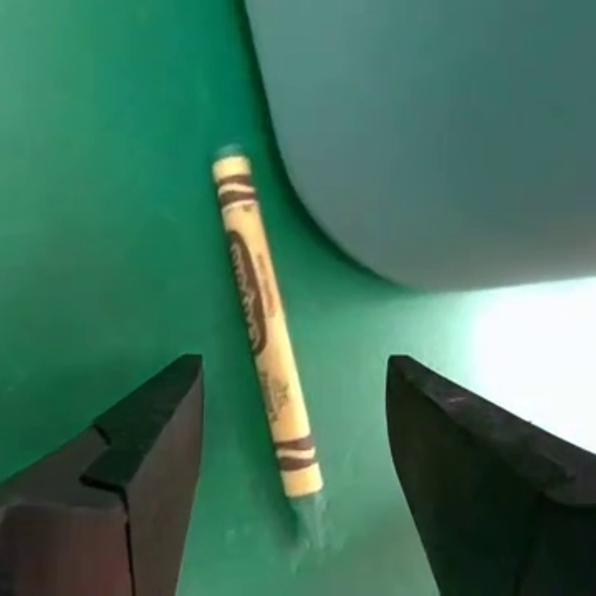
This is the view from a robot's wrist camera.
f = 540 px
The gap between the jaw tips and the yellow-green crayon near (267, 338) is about 15 millimetres.
